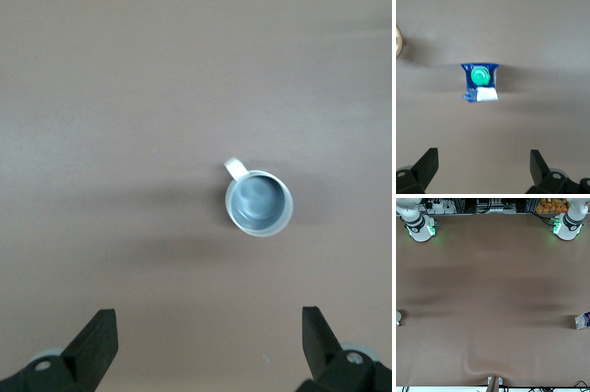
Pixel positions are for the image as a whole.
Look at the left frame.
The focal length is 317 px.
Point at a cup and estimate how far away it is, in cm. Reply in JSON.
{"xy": [259, 203], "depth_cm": 49.6}
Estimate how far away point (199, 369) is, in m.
0.55
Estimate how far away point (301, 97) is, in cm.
48.1
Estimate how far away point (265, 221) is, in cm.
47.7
